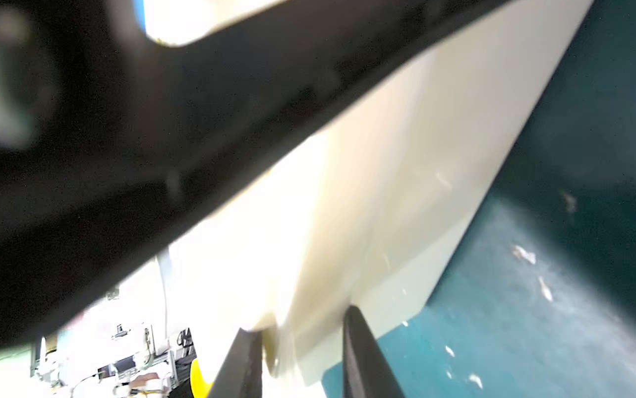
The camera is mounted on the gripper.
In terms of distance from the camera, by what margin does pixel (467,333) exceed pixel (597,307) in inches?

Around 1.4 inches deeper.

how far away is pixel (581,326) from pixel (605,387)
I need it in inches.

I get 0.5 inches.

Estimate the camera's range to pixel (615,327). I need it in inches.

It's 3.6 inches away.

Is pixel (278,298) more than 5 inches from where the picture was taken? Yes or no?

no

I need the actual distance from pixel (278,298) to pixel (597,307), not the on-screen one. I need it in inches.

About 3.1 inches apart.

Depth estimate for pixel (266,312), please. I need it in inches.

3.3 inches from the camera.

